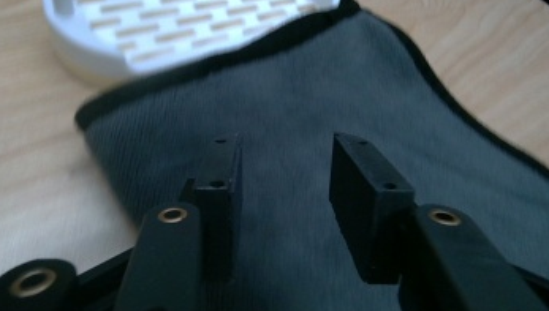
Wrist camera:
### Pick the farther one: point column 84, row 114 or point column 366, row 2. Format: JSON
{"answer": "point column 366, row 2"}

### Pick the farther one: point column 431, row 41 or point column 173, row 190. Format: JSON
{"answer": "point column 431, row 41"}

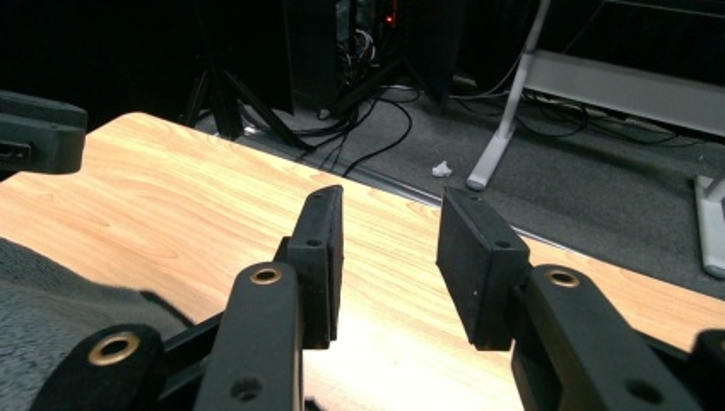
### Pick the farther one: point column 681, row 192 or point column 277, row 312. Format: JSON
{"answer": "point column 681, row 192"}

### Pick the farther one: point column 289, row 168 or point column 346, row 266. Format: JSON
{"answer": "point column 289, row 168"}

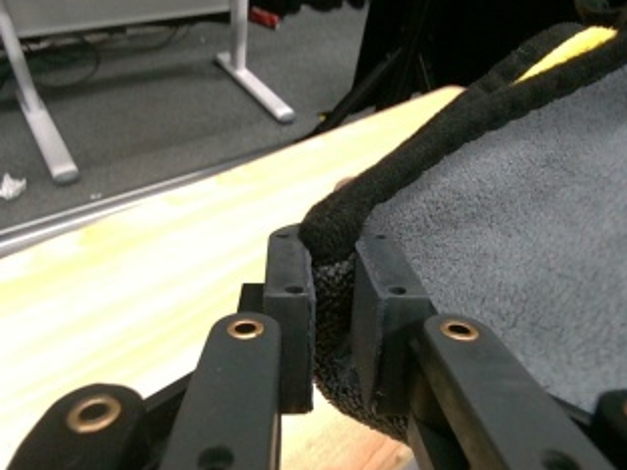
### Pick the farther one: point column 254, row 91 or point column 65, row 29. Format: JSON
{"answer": "point column 254, row 91"}

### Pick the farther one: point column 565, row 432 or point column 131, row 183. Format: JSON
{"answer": "point column 131, row 183"}

